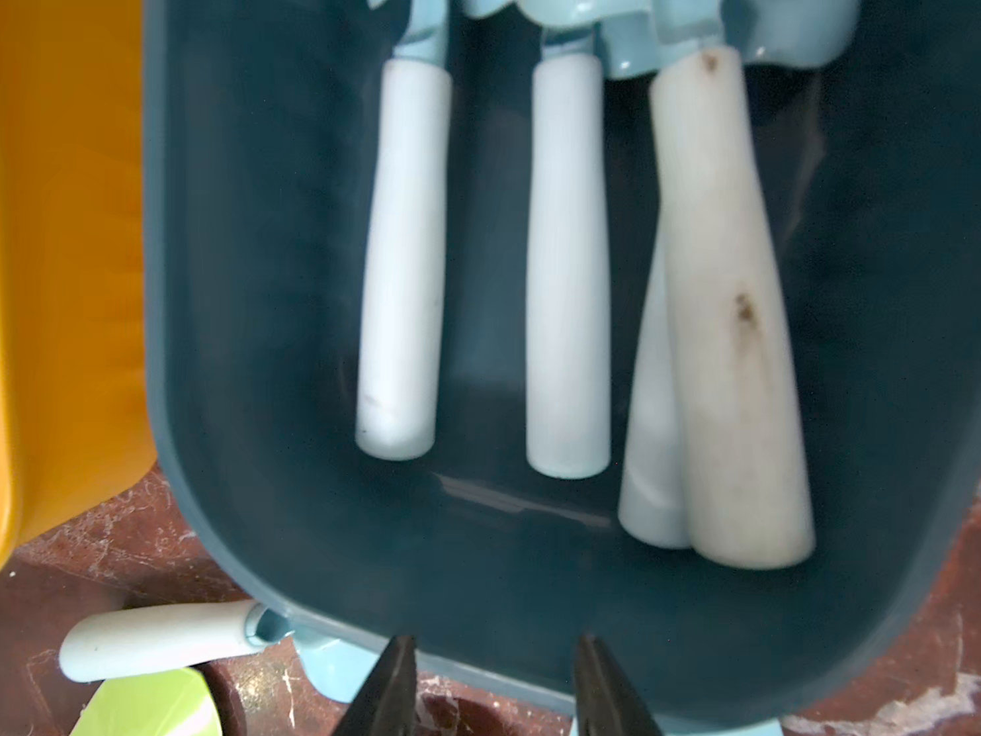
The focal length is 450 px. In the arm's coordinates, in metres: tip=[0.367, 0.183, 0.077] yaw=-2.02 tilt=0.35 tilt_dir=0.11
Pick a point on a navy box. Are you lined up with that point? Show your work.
Navy box: pixel (256, 343)
Spot straight below the gripper: (519, 567)
Error right in the image: about -0.075 m
Error up in the image: about 0.059 m
Image right, in the arm's axes = (cos(yaw), sin(yaw)) = (cos(-2.02), sin(-2.02)) = (-0.434, -0.901)
Image up, in the arm's axes = (-sin(yaw), cos(yaw)) = (0.901, -0.434)
Move = error right * image right + error up * image up = -0.075 * (-0.434, -0.901) + 0.059 * (0.901, -0.434) = (0.086, 0.042) m
New position = tip + move = (0.367, 0.183) + (0.086, 0.042) = (0.453, 0.225) m
Distance to move = sqrt(0.086^2 + 0.042^2) = 0.096 m
Lined up (within 0.02 m)? 0.096 >= 0.02, so no
